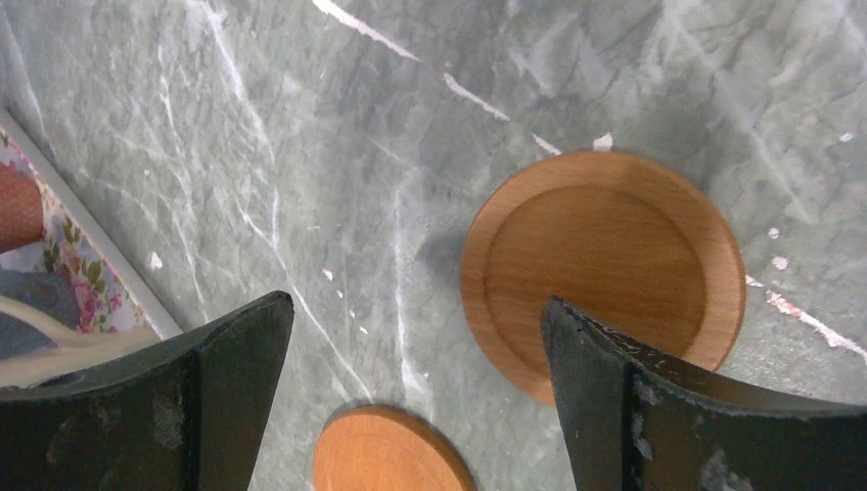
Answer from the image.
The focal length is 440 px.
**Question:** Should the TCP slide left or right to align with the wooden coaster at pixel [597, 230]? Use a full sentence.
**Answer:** The wooden coaster at pixel [597, 230] is positioned to the gripper's right.

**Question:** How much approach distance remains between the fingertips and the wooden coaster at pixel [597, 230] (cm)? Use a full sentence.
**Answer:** In the pointing direction, the distance still to close between the jaws and the wooden coaster at pixel [597, 230] is 1.3 cm.

